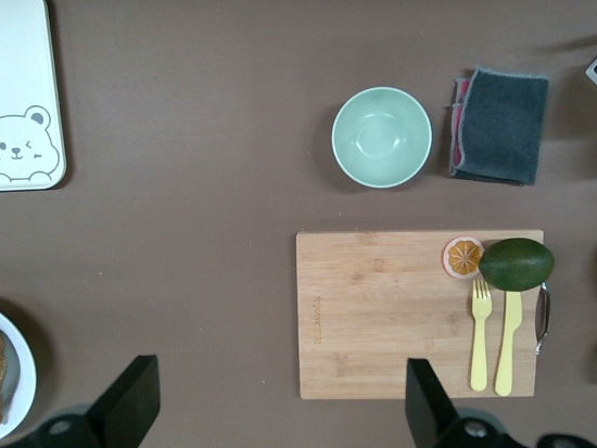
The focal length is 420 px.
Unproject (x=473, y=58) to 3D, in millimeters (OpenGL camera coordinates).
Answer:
(229, 217, -532)

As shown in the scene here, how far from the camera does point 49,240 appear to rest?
1.978 feet

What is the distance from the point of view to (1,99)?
575mm

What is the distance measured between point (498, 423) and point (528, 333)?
0.472 ft

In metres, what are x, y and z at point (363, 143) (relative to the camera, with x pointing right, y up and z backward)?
(0.085, 0.105, -0.546)

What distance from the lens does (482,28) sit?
1.728 feet

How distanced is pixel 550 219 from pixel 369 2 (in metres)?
0.377

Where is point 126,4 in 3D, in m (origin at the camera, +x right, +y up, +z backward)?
(-0.227, 0.289, -0.552)

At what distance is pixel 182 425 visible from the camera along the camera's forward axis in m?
0.629

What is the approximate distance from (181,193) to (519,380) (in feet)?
1.756

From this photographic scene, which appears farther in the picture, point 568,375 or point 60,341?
point 60,341

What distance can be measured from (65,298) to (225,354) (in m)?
0.242

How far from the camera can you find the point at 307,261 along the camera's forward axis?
57.0cm

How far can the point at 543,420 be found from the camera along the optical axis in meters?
0.593

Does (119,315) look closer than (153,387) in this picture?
No

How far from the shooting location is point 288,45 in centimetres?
54.5

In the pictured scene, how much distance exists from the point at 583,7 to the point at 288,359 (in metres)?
0.613

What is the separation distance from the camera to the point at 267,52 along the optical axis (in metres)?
0.549

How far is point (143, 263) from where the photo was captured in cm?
59.8

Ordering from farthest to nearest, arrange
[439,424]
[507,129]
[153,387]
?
[507,129] > [153,387] > [439,424]

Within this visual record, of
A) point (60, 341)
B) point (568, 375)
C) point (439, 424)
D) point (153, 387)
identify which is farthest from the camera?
point (60, 341)

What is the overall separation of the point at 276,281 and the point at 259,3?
371 millimetres
